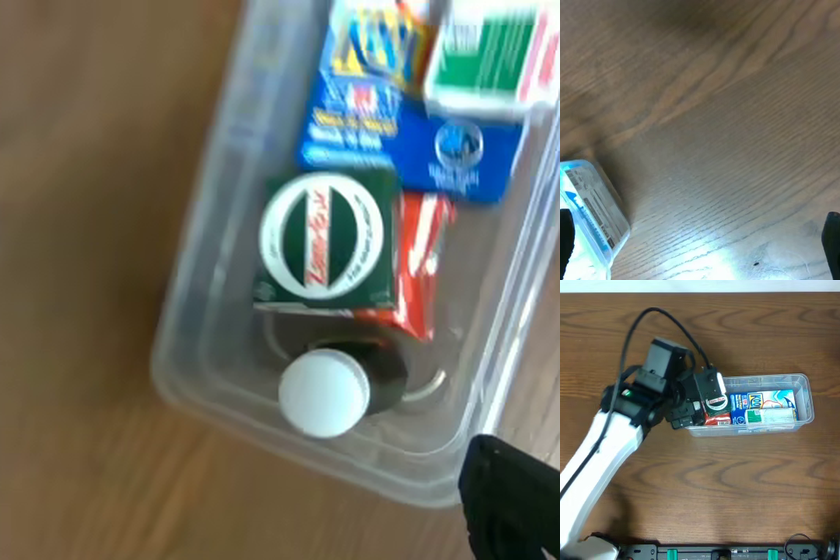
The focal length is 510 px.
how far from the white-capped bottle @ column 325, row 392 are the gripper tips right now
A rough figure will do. Approximately 93 mm
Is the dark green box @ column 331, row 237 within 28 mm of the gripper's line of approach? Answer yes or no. No
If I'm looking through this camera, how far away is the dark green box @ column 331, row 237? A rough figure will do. Approximately 226 mm
